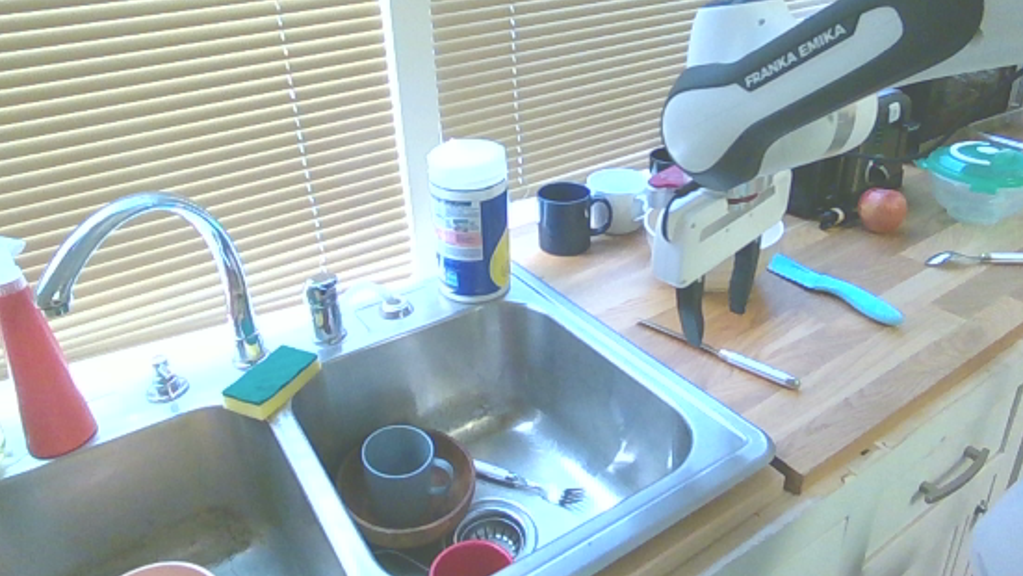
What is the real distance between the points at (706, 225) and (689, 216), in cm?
3.7
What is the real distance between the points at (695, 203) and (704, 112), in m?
0.160
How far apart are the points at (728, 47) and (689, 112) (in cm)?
11.8
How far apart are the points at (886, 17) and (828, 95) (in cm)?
5.8
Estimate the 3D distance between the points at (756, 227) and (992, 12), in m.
0.390
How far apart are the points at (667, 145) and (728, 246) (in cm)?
19.5
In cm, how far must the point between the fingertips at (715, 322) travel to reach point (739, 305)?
4.1
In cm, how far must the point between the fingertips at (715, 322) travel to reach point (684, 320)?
5.8
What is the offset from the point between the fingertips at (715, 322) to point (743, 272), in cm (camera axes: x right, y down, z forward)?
3.0, -5.5, 0.0
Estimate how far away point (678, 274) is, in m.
0.686
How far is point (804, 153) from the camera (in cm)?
57.4
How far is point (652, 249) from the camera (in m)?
0.700
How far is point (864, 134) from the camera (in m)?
0.596
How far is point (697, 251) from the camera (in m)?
0.696
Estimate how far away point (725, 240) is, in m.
0.726
